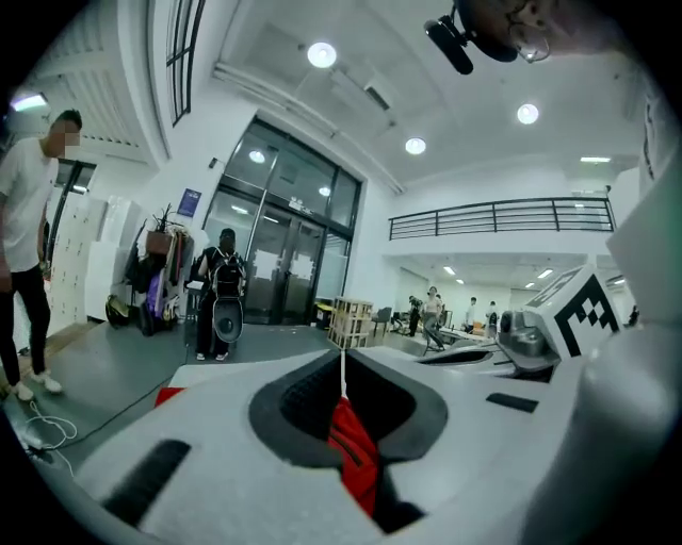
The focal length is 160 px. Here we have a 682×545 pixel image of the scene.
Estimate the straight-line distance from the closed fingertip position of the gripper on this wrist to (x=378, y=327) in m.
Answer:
4.744

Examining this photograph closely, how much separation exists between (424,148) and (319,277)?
427.8 centimetres

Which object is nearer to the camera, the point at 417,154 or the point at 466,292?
the point at 417,154

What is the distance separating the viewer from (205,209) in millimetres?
2087

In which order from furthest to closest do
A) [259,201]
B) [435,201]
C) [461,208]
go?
[435,201] → [461,208] → [259,201]

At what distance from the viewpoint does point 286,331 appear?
2995 millimetres

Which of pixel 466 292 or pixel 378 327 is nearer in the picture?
pixel 378 327

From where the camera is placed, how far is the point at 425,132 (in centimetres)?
287.1

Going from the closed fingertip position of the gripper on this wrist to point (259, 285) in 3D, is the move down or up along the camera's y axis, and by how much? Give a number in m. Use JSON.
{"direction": "down", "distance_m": 0.229}

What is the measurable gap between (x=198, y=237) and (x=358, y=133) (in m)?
4.220

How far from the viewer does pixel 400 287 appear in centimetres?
563.0

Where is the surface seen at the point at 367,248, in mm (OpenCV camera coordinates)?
(719, -654, 4452)

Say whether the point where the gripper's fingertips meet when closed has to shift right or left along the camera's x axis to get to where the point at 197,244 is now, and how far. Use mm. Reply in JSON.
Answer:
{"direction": "left", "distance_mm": 2126}

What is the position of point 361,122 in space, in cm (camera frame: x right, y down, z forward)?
(48.7, -358.5, 303.2)

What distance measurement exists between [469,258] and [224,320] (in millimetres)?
5053

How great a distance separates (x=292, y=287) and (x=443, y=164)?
5.247 metres

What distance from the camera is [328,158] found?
386.6 centimetres

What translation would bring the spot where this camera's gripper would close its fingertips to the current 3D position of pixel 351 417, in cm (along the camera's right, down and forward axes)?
(1.6, 31.0, 20.8)

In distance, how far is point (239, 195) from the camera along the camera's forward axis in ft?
8.745

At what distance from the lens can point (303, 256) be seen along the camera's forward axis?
3.633 m

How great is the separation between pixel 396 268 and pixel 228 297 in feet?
16.627

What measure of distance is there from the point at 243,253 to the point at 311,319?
2.130 metres

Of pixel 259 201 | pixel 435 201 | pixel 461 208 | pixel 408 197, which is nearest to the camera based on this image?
pixel 259 201

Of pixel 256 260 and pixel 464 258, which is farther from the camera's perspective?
pixel 464 258

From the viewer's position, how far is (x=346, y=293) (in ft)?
13.921

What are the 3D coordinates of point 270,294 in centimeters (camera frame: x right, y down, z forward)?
(-148.2, 47.0, 316.9)

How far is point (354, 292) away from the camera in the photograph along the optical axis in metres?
4.203
